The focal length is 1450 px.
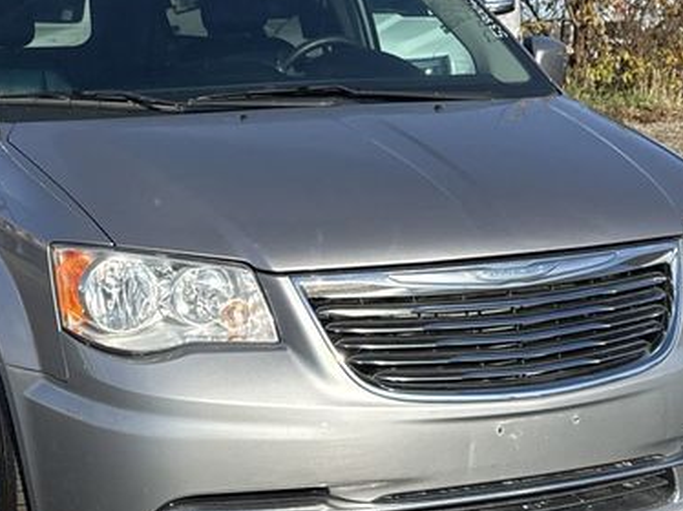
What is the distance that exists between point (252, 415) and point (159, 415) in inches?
8.0

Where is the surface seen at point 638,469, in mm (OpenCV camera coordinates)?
(706, 512, 3489)

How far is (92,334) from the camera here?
127 inches

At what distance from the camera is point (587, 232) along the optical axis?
3.47m

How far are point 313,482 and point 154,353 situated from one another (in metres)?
0.45

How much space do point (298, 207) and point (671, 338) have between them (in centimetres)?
96

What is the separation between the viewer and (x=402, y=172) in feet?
12.0

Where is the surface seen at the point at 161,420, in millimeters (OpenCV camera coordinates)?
(-389, 358, 3111)

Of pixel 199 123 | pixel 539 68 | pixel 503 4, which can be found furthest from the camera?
pixel 503 4

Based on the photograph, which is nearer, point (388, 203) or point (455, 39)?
point (388, 203)

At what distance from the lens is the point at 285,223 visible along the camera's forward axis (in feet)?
11.0

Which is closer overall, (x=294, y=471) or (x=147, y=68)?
(x=294, y=471)

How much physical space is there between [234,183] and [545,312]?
0.81m

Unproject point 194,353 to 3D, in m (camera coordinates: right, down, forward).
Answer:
(-0.33, 0.22, 3.19)

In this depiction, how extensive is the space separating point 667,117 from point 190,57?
1323cm

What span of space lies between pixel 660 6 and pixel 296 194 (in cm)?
1496

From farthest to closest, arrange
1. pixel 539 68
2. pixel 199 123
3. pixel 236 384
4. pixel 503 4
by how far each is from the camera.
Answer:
1. pixel 503 4
2. pixel 539 68
3. pixel 199 123
4. pixel 236 384

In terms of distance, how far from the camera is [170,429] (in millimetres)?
3102

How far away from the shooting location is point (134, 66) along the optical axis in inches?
172

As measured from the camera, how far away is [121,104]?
4137mm

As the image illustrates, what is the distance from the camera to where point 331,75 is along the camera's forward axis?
4545mm

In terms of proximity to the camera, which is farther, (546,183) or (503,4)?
(503,4)

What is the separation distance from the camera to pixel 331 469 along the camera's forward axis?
10.3 feet
